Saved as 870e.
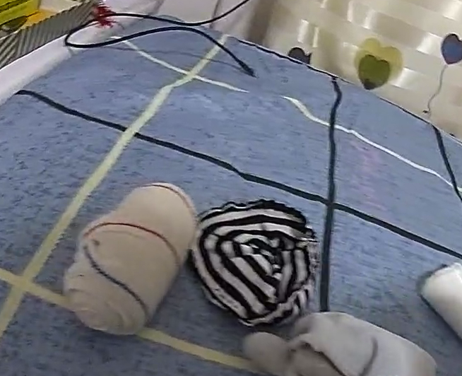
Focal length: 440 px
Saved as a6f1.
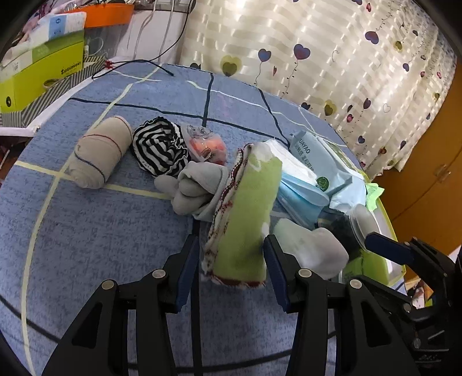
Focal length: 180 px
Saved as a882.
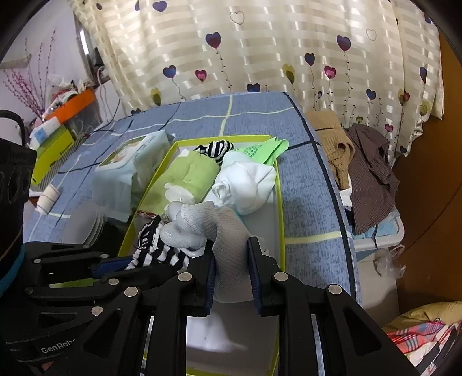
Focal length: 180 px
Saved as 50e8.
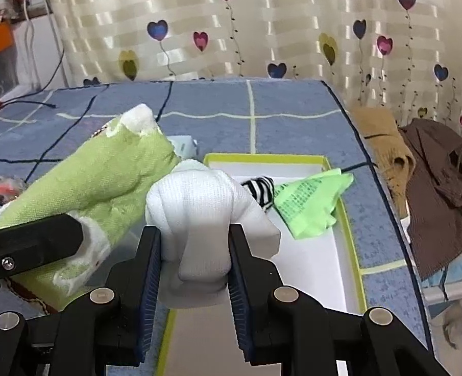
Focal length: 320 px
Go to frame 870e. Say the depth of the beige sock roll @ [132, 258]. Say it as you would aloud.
seven inches
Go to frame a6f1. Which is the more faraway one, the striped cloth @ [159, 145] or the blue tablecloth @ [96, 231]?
the striped cloth
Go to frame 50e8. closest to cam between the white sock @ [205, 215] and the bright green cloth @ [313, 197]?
the white sock
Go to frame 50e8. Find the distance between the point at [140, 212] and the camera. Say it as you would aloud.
six inches
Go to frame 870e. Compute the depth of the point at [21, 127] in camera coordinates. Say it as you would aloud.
twelve inches
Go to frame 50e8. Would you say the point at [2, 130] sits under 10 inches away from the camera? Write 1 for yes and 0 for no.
0
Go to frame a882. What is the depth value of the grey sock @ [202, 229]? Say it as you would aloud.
four inches
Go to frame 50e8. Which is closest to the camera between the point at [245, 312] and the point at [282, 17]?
the point at [245, 312]
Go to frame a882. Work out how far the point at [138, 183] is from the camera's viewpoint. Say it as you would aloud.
eight inches
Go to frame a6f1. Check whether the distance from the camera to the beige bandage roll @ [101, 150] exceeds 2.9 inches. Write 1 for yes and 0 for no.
1
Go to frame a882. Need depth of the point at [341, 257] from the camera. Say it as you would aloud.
five inches
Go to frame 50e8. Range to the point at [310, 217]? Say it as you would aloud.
thirteen inches
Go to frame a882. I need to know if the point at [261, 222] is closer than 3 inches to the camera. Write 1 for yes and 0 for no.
0
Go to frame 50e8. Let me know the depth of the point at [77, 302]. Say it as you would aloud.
three inches
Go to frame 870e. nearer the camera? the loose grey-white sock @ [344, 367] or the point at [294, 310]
the loose grey-white sock @ [344, 367]
